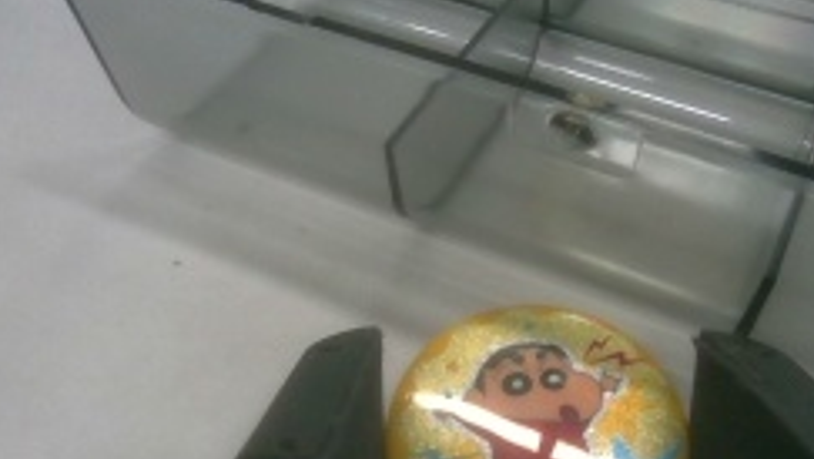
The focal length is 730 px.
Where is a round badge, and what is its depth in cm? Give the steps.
Pixel: (537, 427)
Endpoints: (390, 450), (685, 450)
Size in the image = 685 - 390 = 295 px
Real size ≈ 3.6 cm
Depth = focal length * real size / size in the image = 730 * 3.6 / 295 = 8.9 cm
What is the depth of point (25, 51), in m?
0.169
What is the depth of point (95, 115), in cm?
15.6
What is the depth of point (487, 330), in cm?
9.5
